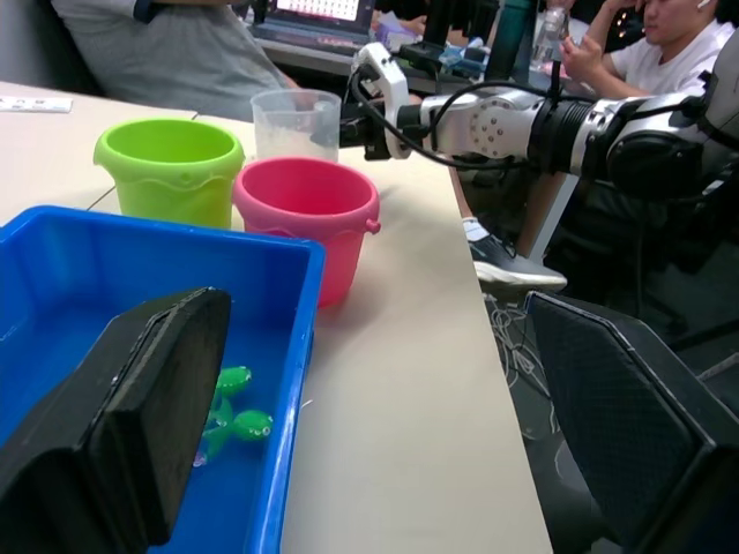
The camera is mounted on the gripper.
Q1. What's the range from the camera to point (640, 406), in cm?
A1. 6.3 centimeters

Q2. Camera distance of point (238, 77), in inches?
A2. 38.0 inches

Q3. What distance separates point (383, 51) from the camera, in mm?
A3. 476 millimeters

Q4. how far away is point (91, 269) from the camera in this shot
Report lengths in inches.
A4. 12.2 inches

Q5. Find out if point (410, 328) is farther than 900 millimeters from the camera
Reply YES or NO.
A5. NO

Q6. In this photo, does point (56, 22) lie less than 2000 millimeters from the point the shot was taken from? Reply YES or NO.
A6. YES

